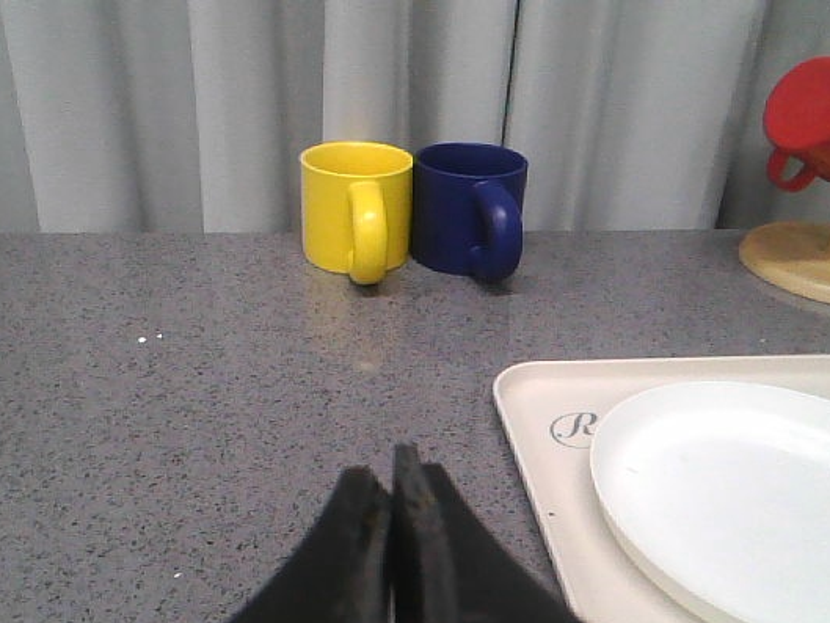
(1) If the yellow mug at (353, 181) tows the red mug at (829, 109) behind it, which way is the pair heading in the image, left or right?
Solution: left
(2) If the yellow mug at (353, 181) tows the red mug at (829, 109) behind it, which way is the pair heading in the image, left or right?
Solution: left
